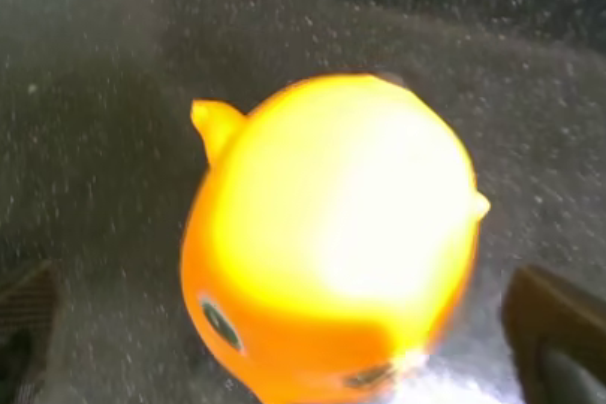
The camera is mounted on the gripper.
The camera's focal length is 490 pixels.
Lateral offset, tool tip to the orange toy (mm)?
right by 15 mm

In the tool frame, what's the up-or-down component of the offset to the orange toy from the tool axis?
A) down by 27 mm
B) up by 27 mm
B

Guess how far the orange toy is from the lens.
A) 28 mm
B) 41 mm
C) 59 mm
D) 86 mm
D

